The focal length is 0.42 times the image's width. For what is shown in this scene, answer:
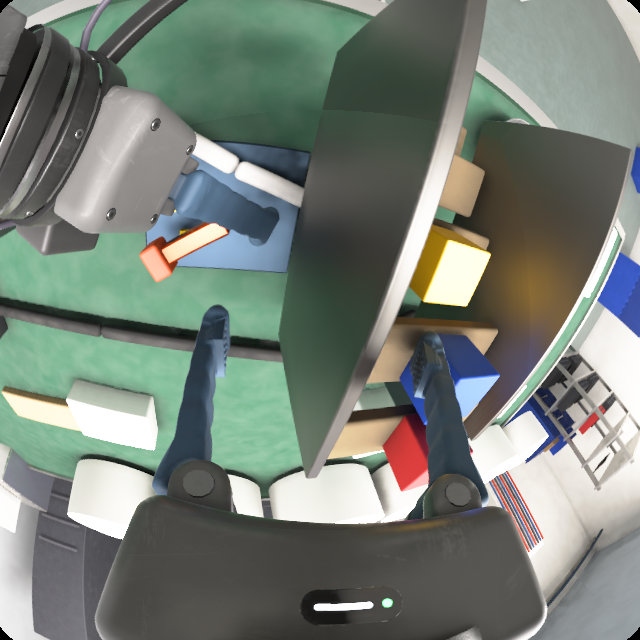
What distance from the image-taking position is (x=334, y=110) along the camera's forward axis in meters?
0.160

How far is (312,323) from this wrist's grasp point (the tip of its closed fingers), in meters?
0.017

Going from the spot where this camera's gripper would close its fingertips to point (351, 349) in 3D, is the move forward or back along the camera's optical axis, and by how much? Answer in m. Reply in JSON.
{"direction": "back", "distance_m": 0.053}

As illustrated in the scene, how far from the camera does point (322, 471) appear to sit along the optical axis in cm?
70.2

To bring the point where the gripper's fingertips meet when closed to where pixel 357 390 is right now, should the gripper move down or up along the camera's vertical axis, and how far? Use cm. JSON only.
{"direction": "down", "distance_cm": 2.2}

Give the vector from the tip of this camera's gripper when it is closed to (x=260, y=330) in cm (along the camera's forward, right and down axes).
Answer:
(22.6, -9.4, 0.4)

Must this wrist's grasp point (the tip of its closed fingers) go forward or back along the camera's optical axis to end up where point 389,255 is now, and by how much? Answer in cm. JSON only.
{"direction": "back", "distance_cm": 8.2}

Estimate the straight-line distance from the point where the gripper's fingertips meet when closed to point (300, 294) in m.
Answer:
0.064

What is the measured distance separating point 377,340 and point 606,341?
503.2cm

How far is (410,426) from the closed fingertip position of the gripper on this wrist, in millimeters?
98

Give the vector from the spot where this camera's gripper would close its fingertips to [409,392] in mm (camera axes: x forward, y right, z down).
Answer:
(21, 68, 45)

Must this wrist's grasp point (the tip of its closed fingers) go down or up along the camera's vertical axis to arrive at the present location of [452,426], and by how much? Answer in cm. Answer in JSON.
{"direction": "down", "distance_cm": 3.2}

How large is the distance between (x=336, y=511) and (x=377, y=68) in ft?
2.717

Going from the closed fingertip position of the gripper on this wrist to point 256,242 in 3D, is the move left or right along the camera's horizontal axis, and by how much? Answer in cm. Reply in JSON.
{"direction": "left", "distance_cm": 5.4}

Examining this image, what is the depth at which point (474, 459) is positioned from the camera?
86.9cm

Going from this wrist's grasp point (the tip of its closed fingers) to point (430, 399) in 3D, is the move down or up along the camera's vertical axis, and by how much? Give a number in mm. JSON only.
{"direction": "down", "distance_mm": 29}

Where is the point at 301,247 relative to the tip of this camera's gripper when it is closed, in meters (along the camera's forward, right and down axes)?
(0.057, -0.019, -0.077)

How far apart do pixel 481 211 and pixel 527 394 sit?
3.733 feet

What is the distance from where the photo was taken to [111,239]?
0.262m

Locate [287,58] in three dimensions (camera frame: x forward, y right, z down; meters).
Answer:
(0.192, -0.036, -0.288)
